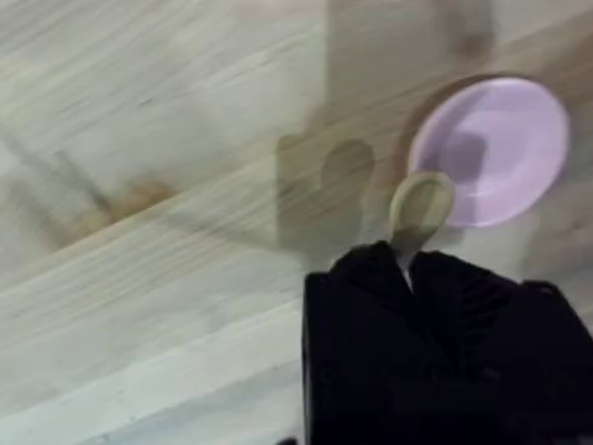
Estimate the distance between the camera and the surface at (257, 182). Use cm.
23.5 cm
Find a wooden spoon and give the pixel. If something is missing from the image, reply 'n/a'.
(418, 210)
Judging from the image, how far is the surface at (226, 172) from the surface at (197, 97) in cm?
4.0 cm
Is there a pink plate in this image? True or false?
true
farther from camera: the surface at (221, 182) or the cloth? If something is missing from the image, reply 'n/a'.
n/a
